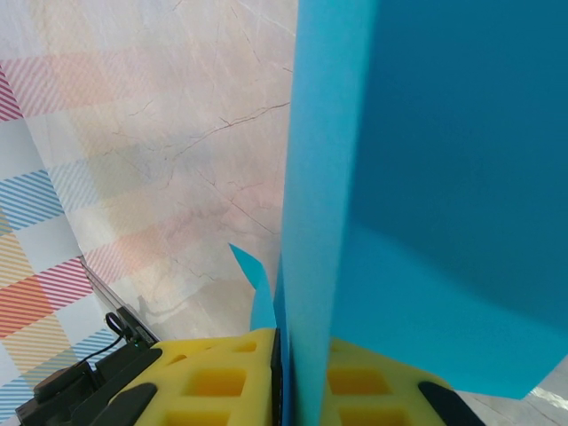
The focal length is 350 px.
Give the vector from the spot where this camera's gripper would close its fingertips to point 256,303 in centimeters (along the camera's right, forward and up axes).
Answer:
(-1.5, 10.2, -1.5)

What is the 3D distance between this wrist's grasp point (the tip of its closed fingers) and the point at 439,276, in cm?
4.6

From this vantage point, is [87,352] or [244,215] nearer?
[244,215]

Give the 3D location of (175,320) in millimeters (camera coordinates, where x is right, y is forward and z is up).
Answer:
(-101, 336, -103)

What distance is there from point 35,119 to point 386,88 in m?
0.525

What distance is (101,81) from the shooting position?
0.239m

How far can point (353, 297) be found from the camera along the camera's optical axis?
0.376ft

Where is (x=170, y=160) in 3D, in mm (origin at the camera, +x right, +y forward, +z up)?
(-65, 206, 32)

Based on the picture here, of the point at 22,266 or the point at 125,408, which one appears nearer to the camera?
the point at 125,408

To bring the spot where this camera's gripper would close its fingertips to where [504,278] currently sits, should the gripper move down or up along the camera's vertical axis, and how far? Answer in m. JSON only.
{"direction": "up", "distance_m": 0.019}

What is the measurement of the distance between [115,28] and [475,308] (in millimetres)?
218

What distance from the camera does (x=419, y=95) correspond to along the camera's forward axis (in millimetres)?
78

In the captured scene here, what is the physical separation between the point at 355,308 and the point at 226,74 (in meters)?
0.101

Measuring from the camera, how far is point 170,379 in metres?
0.065

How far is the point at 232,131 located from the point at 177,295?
0.635 ft

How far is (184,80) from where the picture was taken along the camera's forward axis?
16.3cm

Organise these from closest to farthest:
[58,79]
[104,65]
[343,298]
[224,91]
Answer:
[343,298] < [224,91] < [104,65] < [58,79]

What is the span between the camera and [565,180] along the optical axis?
71 millimetres

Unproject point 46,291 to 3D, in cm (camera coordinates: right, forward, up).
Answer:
(-43.2, 64.0, -14.3)

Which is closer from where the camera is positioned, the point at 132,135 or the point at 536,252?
the point at 536,252

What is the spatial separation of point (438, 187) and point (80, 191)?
0.445 meters

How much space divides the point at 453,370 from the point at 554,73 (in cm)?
8.5

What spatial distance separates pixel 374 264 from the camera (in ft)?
0.342

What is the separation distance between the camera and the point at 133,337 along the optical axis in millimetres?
464

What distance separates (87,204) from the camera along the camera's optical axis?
42.5cm

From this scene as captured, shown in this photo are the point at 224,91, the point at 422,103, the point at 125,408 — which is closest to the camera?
the point at 125,408

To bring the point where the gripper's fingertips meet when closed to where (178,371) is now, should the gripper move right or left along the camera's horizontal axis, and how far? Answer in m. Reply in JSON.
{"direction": "left", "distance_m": 0.021}
